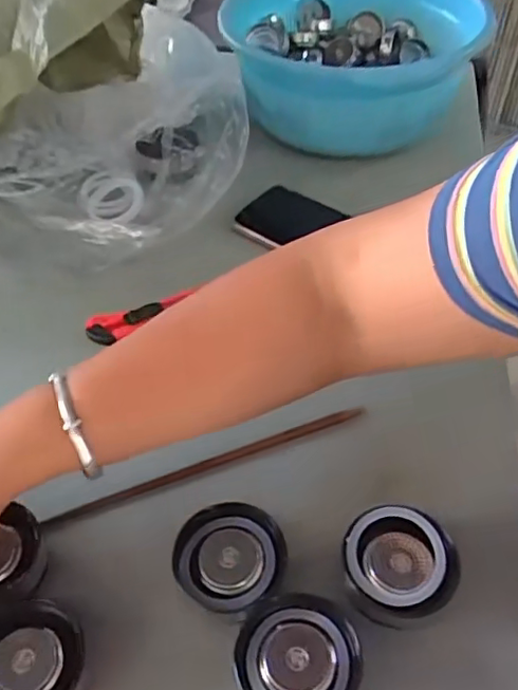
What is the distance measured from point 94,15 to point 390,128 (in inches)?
12.15

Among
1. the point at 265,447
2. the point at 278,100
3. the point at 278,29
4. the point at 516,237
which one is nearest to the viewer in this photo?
the point at 516,237

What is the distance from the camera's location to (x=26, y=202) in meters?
0.628

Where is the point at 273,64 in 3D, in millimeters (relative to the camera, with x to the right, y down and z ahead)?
(13, -265, 602)

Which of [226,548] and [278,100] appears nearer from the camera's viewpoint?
[226,548]

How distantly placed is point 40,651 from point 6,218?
1.458 feet

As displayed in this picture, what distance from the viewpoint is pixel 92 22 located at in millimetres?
504

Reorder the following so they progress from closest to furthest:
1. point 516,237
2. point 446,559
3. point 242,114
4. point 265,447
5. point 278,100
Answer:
point 516,237 → point 446,559 → point 265,447 → point 242,114 → point 278,100

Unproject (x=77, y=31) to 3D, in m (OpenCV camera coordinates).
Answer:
(-0.144, -0.249, 0.505)

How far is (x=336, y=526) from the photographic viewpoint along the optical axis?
0.419 m

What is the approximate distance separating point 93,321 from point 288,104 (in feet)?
0.948

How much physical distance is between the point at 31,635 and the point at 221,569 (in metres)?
0.114

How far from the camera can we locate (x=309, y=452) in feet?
1.488

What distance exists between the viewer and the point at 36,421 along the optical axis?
33.6 cm

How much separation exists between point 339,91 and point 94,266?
288mm

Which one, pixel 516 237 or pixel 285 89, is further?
pixel 285 89

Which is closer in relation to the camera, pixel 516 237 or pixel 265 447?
pixel 516 237

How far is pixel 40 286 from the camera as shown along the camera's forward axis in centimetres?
58.5

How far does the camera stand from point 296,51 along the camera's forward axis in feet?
2.471

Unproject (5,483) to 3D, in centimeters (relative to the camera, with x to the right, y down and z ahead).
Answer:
(-13.4, 7.3, 32.5)

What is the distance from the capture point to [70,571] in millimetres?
391

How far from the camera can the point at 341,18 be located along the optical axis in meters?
0.769

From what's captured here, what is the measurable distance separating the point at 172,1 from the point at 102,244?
1.794ft
